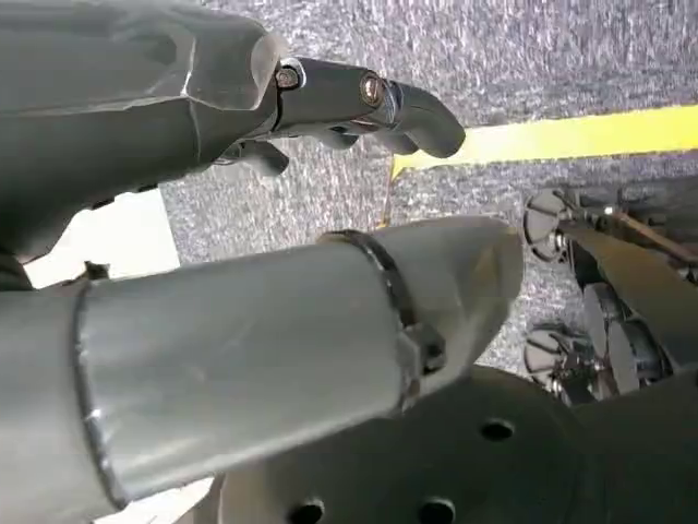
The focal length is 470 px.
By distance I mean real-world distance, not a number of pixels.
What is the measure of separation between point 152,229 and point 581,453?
0.975 m

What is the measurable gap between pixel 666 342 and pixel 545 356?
40.0 cm

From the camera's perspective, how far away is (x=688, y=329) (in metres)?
0.250

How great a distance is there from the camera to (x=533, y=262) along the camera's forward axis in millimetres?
600

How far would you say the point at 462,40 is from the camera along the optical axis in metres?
0.542

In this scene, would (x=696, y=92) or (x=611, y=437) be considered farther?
(x=696, y=92)

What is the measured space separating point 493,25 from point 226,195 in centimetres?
54.1

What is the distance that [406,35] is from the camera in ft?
1.885

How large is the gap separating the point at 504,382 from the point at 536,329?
0.530 meters

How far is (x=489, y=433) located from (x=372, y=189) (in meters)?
0.580

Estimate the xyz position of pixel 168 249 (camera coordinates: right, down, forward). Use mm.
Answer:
(-385, -27, 994)

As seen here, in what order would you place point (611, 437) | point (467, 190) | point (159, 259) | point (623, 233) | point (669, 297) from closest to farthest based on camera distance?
point (611, 437), point (669, 297), point (623, 233), point (467, 190), point (159, 259)

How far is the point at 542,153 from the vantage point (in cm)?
54.2

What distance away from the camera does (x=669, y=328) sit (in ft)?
0.840

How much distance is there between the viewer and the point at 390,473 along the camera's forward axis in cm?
11.9

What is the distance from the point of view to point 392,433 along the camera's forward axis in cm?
13.0

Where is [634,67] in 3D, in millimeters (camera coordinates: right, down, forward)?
(286, -195, 464)

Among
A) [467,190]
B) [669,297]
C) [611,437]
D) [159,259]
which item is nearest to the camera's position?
[611,437]

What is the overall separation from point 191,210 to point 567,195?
700 millimetres

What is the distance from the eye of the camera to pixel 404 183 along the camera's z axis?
657 millimetres

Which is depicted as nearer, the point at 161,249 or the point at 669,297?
the point at 669,297

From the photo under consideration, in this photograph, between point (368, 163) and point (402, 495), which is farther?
point (368, 163)

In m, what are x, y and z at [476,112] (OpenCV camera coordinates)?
(0.154, -0.181, 0.567)
